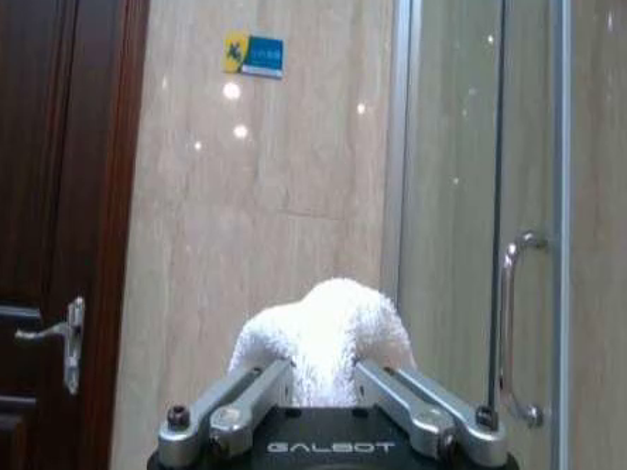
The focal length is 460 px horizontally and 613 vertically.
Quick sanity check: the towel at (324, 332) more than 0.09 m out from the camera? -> yep
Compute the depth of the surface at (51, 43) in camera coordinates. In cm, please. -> 96.5 cm
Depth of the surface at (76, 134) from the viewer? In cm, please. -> 96.4 cm
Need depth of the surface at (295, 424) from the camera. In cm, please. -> 14.3 cm
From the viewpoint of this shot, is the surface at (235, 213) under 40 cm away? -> nope
